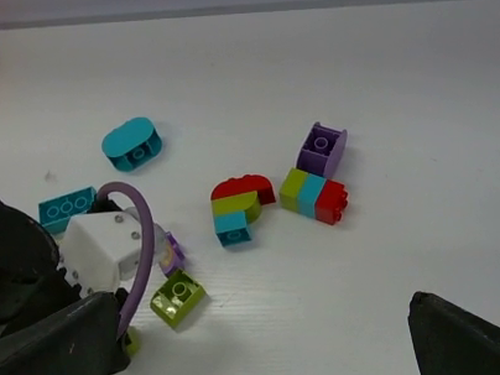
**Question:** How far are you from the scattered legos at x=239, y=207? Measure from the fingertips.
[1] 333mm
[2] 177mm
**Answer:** [1]

